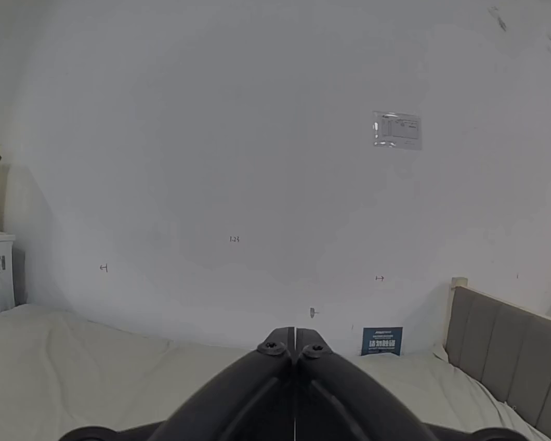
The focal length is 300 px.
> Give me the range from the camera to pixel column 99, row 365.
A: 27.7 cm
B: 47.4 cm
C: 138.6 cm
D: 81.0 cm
D: 81.0 cm
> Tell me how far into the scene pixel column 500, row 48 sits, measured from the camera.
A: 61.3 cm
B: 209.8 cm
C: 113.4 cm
C: 113.4 cm
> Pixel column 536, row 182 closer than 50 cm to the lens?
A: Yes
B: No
B: No
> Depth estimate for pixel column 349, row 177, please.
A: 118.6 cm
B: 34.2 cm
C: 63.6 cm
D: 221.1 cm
A: 118.6 cm
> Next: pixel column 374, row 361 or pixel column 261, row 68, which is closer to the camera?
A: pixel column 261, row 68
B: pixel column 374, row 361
B: pixel column 374, row 361
